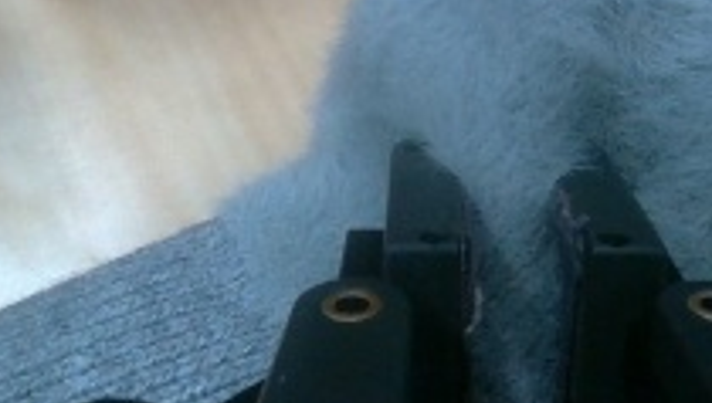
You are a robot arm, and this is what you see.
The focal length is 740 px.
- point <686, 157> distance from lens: 8.9 centimetres
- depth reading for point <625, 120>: 9.0 centimetres
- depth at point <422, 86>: 9.8 centimetres
